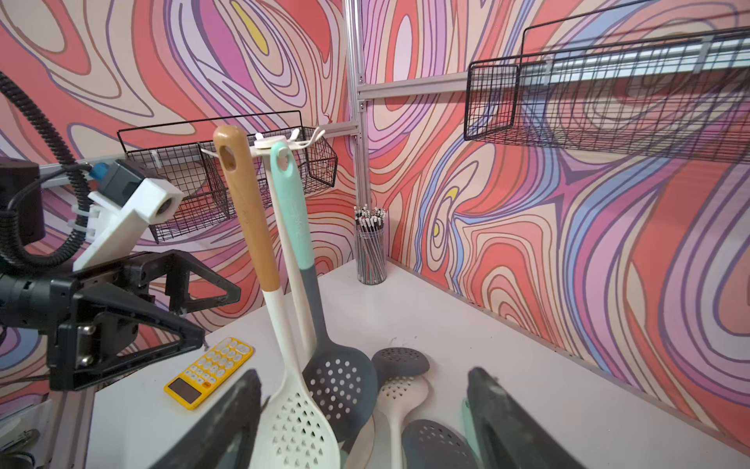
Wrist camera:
Prompt: Depth to the dark skimmer at (338, 382), please.
Response: 327 mm

Prompt: Which direction, left or right, aligns the end effector with the dark skimmer at (338, 382)?
Response: Left

